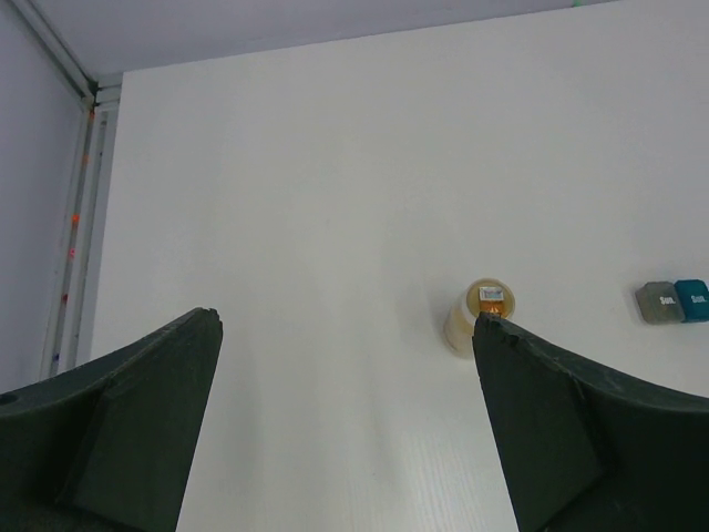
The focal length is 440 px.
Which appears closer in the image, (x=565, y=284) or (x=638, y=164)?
(x=565, y=284)

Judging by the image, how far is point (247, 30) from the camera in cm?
58.6

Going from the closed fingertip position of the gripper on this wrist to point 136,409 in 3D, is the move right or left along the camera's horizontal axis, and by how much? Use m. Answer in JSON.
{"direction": "left", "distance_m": 0.043}

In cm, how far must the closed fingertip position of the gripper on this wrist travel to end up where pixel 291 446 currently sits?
28.1

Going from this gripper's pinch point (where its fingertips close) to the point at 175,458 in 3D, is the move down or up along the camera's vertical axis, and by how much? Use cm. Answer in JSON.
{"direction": "down", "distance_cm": 3.1}

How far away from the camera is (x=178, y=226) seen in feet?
1.609

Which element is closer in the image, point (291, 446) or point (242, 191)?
point (291, 446)

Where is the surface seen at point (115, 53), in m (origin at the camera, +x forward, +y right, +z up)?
(0.589, -0.328, 0.293)

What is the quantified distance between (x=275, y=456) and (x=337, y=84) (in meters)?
0.448

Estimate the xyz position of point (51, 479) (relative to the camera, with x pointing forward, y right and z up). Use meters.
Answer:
(0.066, -0.046, -0.032)

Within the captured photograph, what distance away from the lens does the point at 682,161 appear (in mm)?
491

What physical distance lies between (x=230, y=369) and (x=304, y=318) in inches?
3.35

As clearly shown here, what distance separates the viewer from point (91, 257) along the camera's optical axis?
50.5 cm

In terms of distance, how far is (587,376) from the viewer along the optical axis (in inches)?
3.51

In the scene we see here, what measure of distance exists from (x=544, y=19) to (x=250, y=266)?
20.83 inches

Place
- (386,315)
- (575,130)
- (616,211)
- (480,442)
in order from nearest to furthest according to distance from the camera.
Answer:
(480,442) → (386,315) → (616,211) → (575,130)

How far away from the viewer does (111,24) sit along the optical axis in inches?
21.83

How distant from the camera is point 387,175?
503 millimetres

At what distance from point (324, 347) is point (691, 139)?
0.488 meters

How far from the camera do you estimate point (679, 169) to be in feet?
1.598

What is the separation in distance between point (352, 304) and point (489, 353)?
310 mm

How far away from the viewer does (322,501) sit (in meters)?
0.367

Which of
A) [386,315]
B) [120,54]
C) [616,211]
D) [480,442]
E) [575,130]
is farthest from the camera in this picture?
[120,54]

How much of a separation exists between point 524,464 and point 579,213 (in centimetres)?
42.8

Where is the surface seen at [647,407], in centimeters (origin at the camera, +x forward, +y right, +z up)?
(6.8, 4.6, -2.2)

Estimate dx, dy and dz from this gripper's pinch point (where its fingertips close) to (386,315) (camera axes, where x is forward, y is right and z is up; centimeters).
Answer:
(28.4, 3.4, -2.8)

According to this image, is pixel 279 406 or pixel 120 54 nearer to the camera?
pixel 279 406
